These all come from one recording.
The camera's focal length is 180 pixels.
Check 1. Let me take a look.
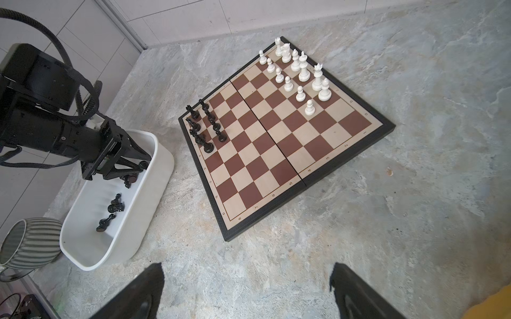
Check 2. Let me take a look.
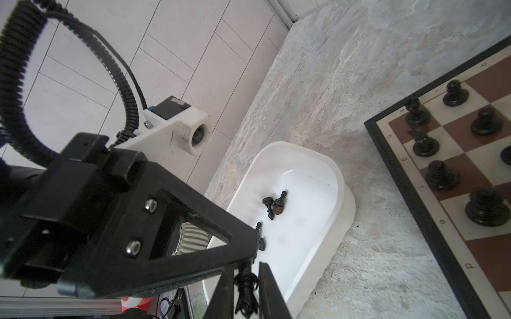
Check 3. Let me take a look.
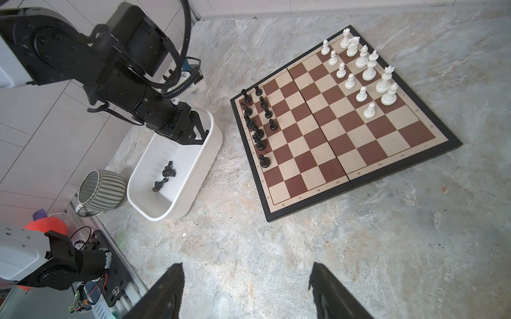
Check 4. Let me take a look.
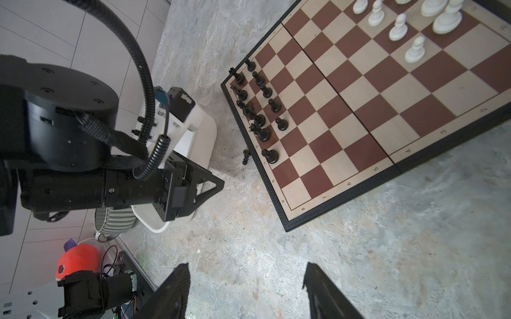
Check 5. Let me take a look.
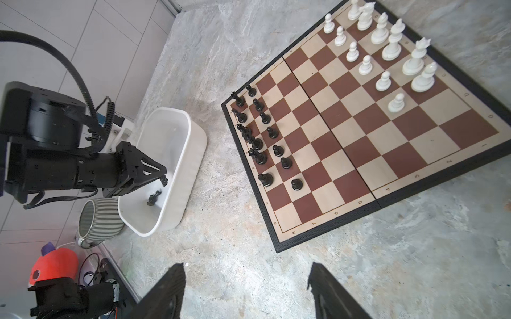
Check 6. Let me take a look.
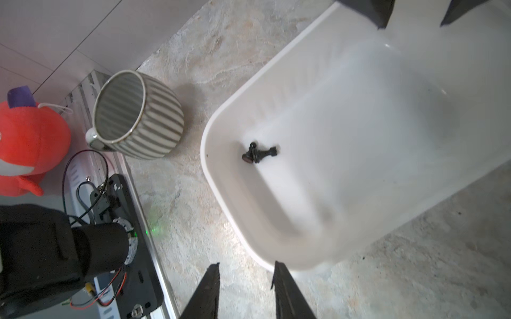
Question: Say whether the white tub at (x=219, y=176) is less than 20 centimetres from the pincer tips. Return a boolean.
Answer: true

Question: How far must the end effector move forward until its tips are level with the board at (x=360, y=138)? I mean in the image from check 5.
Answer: 17.1 centimetres

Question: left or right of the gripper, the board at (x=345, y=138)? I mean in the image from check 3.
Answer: right

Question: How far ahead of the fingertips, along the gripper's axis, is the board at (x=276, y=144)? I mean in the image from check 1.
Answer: 23.0 centimetres

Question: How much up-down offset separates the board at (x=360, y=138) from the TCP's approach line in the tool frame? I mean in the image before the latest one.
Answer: 1.6 centimetres up

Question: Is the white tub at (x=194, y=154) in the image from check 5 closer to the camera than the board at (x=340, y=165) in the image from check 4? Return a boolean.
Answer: false

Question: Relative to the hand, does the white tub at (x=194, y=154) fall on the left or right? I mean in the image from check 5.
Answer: left

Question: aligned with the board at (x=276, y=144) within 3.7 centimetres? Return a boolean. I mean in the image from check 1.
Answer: false

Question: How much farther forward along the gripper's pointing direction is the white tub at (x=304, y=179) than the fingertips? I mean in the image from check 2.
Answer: 18.8 centimetres

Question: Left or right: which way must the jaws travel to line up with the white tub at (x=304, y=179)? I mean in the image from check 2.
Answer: right

